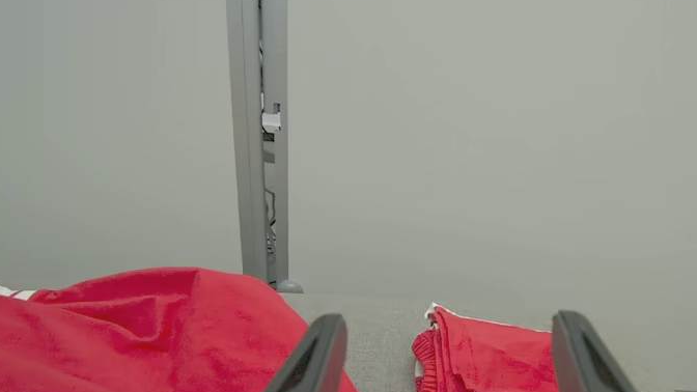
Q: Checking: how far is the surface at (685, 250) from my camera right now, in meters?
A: 0.752 m.
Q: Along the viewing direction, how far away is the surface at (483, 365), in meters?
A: 0.307 m.
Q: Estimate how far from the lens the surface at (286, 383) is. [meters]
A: 0.086 m.
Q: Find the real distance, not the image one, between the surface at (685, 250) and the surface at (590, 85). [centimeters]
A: 31.9 cm.
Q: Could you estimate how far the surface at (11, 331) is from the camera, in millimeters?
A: 347 mm.
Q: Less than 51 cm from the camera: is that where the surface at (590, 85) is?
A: No.
